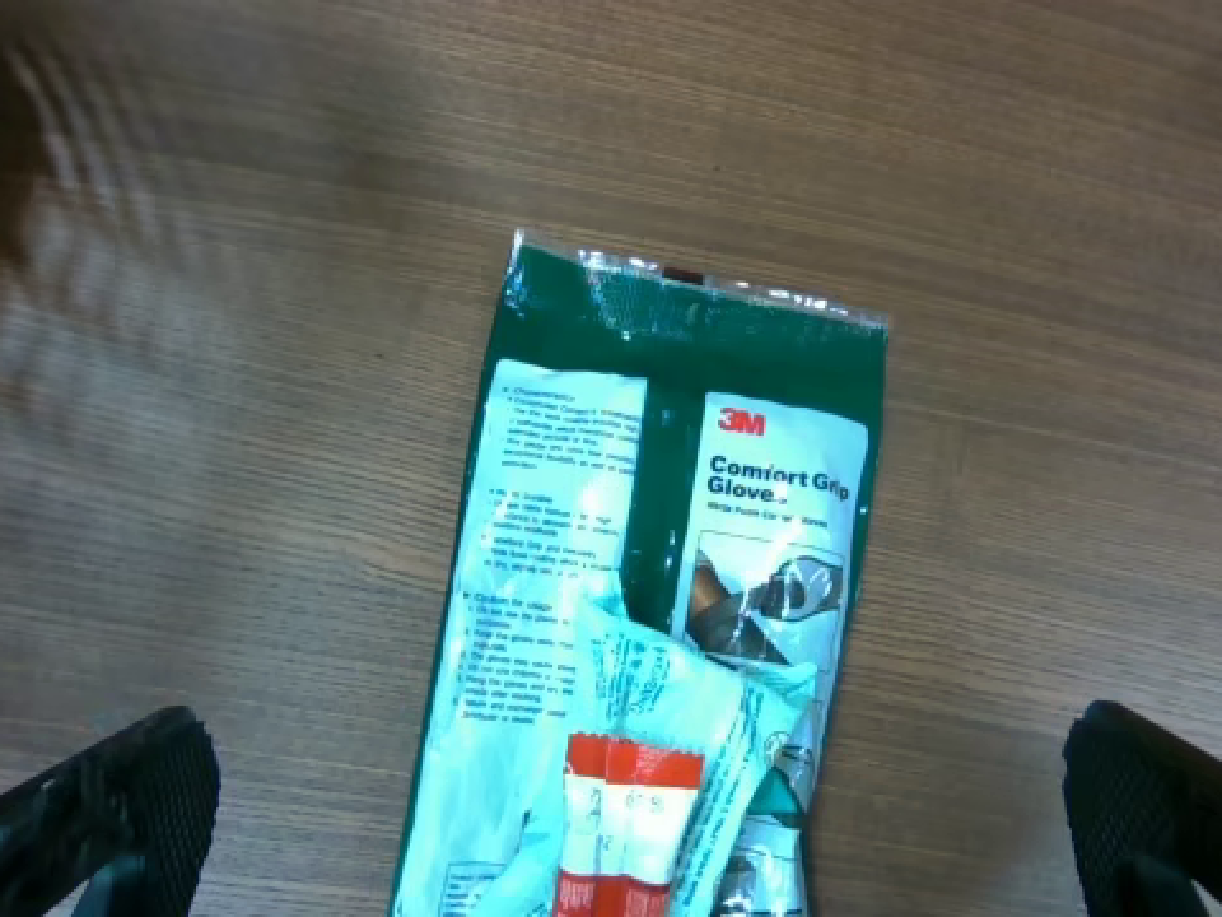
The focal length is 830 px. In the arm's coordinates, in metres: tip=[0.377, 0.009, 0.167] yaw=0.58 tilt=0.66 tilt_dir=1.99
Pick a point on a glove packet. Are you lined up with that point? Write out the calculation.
Glove packet: at (670, 510)
Spot straight below the gripper: (584, 672)
Error right in the picture ≈ 0.026 m
Error up in the picture ≈ 0.051 m
Picture right, in the arm's axes = (cos(yaw), sin(yaw)) = (cos(0.58), sin(0.58)) = (0.836, 0.548)
Picture up, in the arm's axes = (-sin(yaw), cos(yaw)) = (-0.548, 0.836)
Move = error right × picture right + error up × picture up = 0.026 × (0.836, 0.548) + 0.051 × (-0.548, 0.836) = (-0.006, 0.057) m
Goal = tip + move = (0.377, 0.009) + (-0.006, 0.057) = (0.371, 0.066) m
Distance to move = √((-0.006)² + 0.057²) = 0.057 m
Lined up (within 0.02 m)? 0.057 ≥ 0.02, so no
